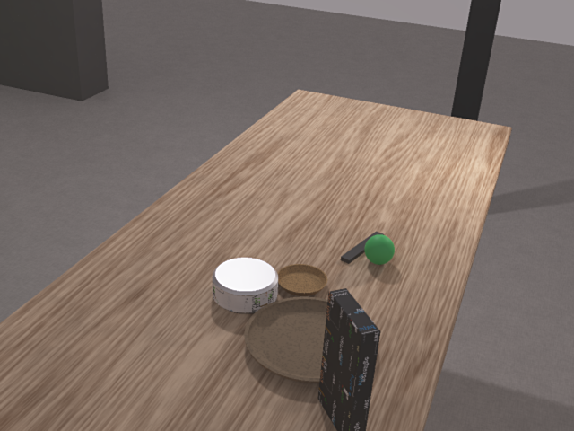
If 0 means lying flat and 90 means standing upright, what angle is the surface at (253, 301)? 90 deg
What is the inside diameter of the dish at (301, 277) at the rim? 6.6 centimetres
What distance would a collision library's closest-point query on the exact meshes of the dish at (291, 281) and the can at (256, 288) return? 0.5 centimetres
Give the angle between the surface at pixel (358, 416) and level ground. 90 deg
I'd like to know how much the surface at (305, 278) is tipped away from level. 0 deg
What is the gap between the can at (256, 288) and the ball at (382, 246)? 14.7 centimetres
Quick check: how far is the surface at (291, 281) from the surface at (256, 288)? 8.8 centimetres
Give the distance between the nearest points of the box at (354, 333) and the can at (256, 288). 16.2 centimetres
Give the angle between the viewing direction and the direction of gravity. 61 deg
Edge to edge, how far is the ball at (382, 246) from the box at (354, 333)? 26.5 centimetres
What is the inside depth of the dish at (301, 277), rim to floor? 0.8 centimetres
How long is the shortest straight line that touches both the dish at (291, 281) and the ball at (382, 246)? 7.3 centimetres
